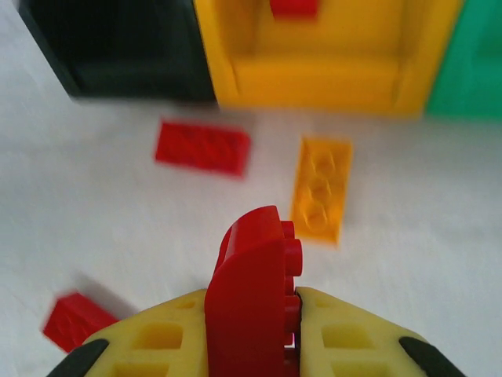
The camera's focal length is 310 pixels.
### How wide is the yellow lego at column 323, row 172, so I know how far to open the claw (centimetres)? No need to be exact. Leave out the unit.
3

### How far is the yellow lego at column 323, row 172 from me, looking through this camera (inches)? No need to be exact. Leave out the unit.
7

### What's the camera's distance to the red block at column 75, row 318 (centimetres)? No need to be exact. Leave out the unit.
23

